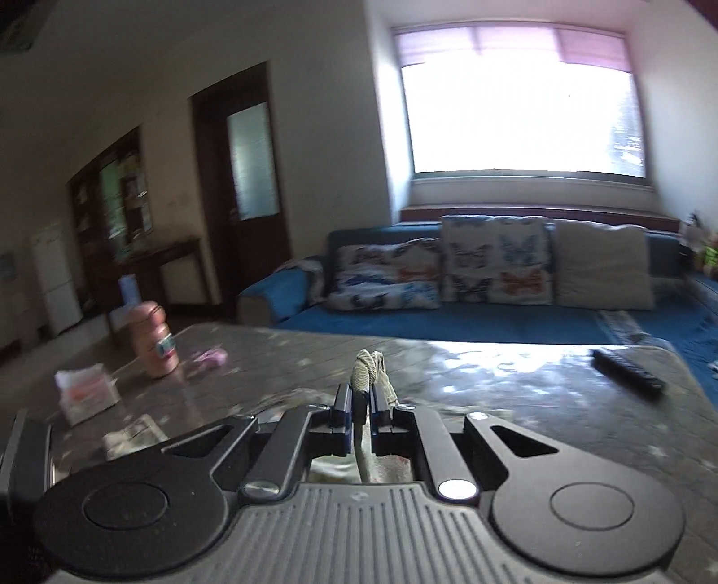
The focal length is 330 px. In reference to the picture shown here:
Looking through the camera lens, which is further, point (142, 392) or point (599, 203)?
point (599, 203)

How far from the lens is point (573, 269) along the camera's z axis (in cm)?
148.5

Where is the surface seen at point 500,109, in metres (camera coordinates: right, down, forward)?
(1.120, -1.592, 2.119)

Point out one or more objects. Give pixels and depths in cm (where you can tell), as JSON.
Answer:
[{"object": "pink bottle", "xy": [152, 341], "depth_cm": 58.0}, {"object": "plain beige cushion", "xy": [603, 265], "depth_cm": 139.2}, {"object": "tissue pack", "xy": [85, 390], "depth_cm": 45.7}, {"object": "dark wooden door", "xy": [245, 179], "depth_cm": 269.2}, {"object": "blue sofa", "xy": [494, 321], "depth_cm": 146.3}, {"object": "bright window", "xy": [520, 112]}]

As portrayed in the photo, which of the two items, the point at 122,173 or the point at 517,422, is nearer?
the point at 517,422

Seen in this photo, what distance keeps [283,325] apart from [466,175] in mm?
1853

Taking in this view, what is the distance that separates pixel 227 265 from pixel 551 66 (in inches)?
129.19

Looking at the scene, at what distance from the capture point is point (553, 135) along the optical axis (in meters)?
2.037

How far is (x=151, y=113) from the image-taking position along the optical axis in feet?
7.875

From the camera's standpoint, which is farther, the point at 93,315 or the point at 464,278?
the point at 93,315

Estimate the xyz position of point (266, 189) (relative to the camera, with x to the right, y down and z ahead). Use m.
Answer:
(-0.797, -1.051, 2.685)

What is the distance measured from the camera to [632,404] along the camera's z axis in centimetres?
35.1

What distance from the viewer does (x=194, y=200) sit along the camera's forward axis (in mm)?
2559

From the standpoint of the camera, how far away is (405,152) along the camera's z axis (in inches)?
94.33

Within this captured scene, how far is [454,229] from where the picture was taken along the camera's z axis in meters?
1.728

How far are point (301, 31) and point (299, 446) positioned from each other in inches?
103.19

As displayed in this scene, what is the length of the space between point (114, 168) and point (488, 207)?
174.74 inches

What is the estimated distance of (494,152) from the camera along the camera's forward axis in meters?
2.292
